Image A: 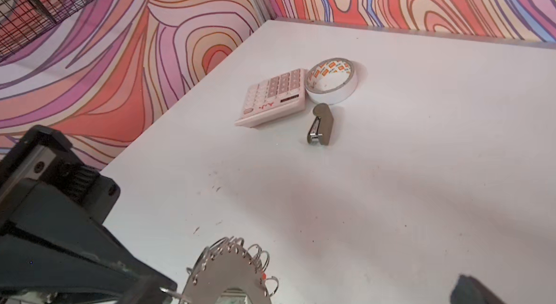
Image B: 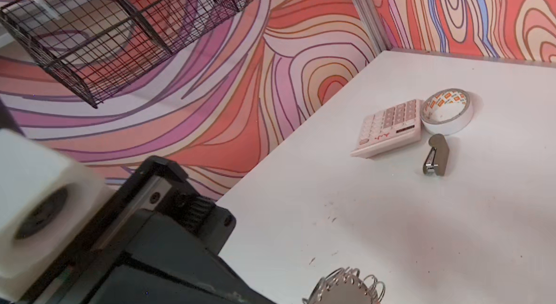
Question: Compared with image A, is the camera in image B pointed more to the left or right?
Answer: left

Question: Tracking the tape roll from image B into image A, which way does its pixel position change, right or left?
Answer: left

